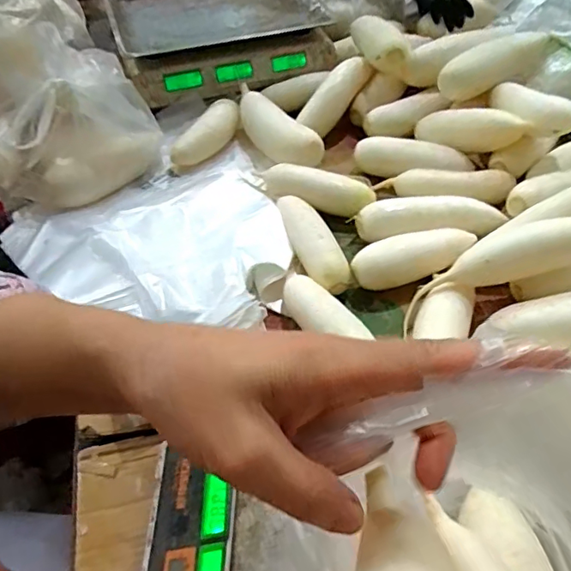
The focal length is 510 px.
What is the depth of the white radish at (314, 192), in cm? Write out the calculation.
Edges: (257, 174), (371, 203)
Physical size ≈ 15.6 cm
Apparent size = sqrt((371 - 257)^2 + (203 - 174)^2) = 118 px
Depth = focal length * physical size / apparent size = 510 * 15.6 / 118 = 67.4 cm
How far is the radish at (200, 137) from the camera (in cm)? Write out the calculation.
Edges: (175, 166), (238, 104)
Physical size ≈ 12.9 cm
Apparent size = sqrt((238 - 175)^2 + (166 - 104)^2) = 88 px
Depth = focal length * physical size / apparent size = 510 * 12.9 / 88 = 74.8 cm
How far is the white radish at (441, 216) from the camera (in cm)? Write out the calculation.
Edges: (354, 223), (505, 215)
Physical size ≈ 18.6 cm
Apparent size = sqrt((505 - 354)^2 + (223 - 215)^2) = 151 px
Depth = focal length * physical size / apparent size = 510 * 18.6 / 151 = 62.8 cm
